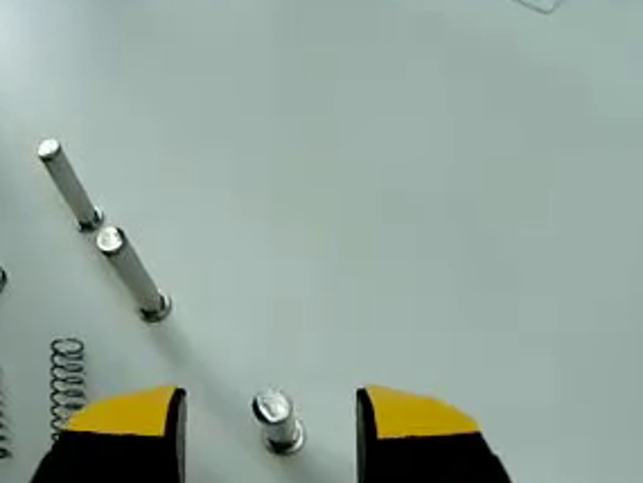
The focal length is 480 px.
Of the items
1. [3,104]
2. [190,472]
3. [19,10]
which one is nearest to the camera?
[190,472]

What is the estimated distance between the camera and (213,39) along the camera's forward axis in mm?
340

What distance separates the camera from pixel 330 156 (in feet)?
0.884

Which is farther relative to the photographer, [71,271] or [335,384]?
[71,271]

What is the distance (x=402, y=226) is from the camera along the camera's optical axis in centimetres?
24.3

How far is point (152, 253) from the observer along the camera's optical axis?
9.17 inches

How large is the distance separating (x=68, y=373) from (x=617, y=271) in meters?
0.279

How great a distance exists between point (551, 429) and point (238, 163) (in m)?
0.215

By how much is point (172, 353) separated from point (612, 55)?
1.312ft

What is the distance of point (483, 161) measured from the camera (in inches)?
10.51

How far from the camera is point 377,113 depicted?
0.951 ft

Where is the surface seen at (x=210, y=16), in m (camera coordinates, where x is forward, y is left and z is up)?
(0.360, 0.091, 0.187)

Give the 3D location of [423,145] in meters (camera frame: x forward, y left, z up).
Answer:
(0.274, -0.061, 0.055)

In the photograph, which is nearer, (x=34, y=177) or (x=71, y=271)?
(x=71, y=271)

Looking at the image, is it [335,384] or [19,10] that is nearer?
[335,384]

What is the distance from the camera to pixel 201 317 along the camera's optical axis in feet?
0.704

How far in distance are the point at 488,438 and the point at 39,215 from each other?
0.860 feet

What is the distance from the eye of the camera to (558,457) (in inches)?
6.87

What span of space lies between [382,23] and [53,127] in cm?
26.4

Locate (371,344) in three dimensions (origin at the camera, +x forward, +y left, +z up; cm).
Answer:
(20.8, -2.2, -4.6)

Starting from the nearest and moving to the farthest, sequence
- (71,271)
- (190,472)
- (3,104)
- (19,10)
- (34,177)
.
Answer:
(190,472)
(71,271)
(34,177)
(3,104)
(19,10)

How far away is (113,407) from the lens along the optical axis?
0.091 meters

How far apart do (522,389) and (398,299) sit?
0.073 meters
